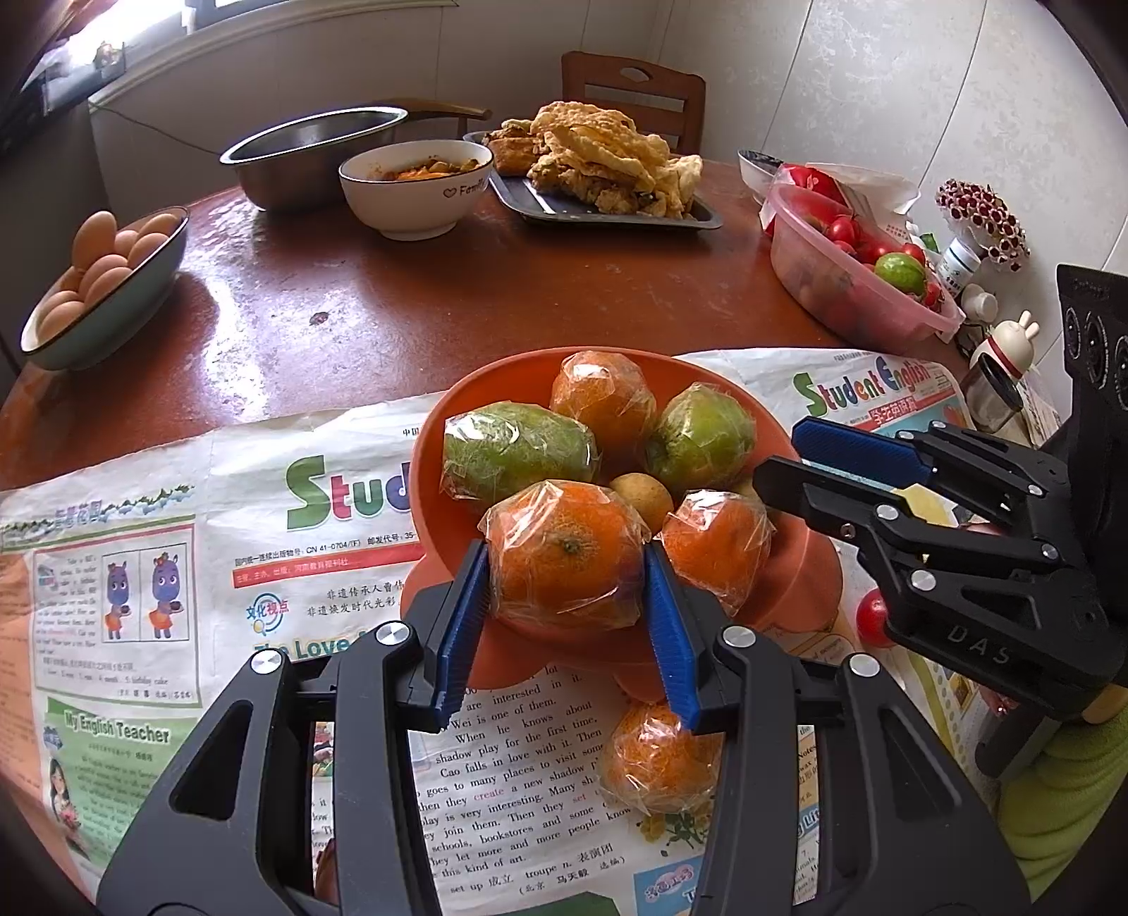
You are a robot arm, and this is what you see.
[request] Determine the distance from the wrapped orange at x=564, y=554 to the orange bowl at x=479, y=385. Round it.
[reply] 9 centimeters
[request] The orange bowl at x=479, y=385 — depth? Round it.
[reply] 17 centimeters
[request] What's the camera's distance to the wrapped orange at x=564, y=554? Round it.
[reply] 10 centimeters
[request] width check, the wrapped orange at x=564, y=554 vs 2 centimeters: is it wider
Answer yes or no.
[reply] Yes
